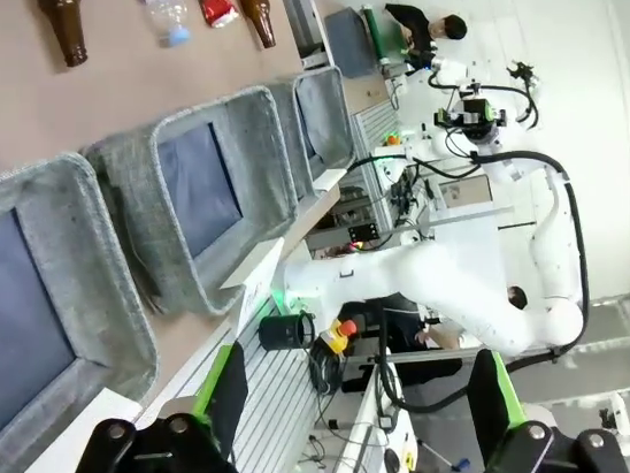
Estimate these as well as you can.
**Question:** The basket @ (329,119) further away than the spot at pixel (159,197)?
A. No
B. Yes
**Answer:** B. Yes

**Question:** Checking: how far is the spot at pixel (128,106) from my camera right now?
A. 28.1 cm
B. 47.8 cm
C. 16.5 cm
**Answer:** B. 47.8 cm

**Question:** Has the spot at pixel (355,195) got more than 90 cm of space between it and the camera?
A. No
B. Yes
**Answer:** B. Yes

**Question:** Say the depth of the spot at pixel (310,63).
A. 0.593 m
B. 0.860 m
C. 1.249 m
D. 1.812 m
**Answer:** D. 1.812 m

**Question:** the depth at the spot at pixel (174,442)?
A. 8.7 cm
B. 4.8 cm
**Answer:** A. 8.7 cm

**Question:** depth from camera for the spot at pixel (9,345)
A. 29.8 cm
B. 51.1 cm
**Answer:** A. 29.8 cm

